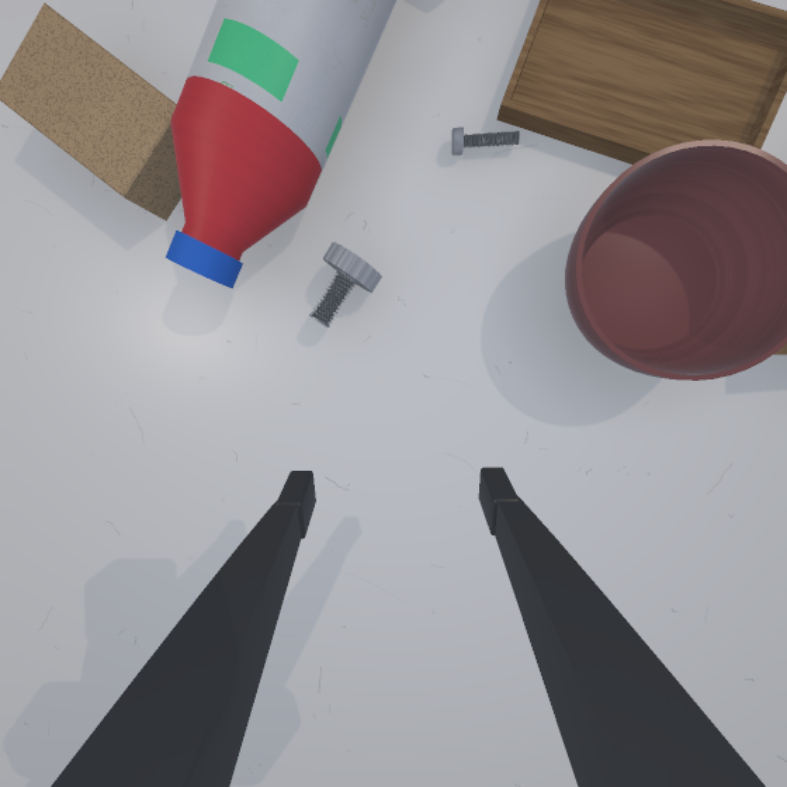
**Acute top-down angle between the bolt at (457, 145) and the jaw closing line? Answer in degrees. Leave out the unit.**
1

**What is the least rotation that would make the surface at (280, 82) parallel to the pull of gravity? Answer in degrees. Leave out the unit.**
56

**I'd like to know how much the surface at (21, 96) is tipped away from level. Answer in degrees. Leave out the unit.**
0

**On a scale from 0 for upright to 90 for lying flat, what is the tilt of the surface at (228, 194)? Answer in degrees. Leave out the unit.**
50

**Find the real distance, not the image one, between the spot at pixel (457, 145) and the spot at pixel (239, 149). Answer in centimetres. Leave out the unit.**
10.1

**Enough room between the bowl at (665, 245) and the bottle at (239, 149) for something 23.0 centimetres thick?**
no

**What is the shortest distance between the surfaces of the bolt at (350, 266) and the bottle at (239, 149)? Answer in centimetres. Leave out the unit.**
2.0

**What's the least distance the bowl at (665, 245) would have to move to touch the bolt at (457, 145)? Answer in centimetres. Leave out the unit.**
5.2

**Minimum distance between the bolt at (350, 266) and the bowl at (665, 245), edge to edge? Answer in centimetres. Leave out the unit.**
8.3

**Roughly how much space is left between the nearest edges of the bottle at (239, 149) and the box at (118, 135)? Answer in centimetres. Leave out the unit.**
0.8

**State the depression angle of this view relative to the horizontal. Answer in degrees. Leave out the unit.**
83

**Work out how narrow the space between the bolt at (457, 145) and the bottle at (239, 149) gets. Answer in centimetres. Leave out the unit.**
4.7

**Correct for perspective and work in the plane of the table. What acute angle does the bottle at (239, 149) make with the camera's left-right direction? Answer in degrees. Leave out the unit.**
64

